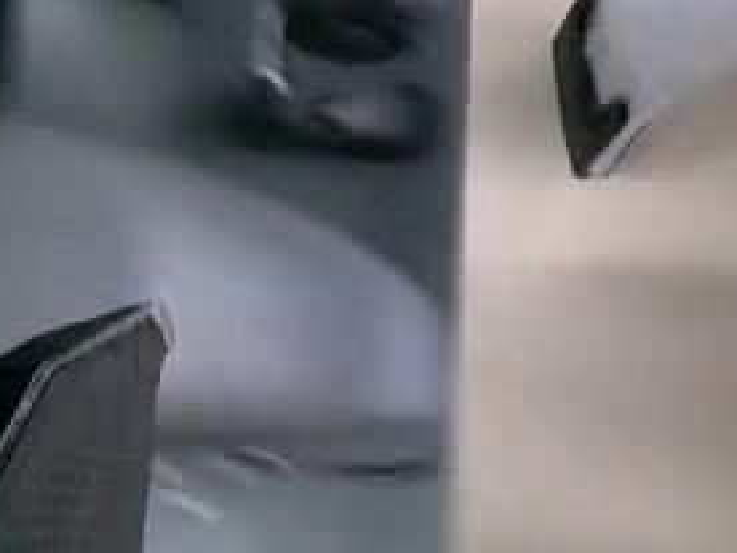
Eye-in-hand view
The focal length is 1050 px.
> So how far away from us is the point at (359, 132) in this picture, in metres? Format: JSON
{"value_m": 0.836}
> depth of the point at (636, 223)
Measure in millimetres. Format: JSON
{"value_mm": 145}
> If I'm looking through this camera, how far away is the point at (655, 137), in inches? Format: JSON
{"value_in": 5.8}
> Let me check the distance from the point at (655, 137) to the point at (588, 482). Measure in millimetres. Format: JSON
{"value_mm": 50}
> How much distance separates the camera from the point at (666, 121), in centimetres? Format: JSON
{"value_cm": 14.7}
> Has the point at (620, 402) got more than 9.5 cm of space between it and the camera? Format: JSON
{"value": true}
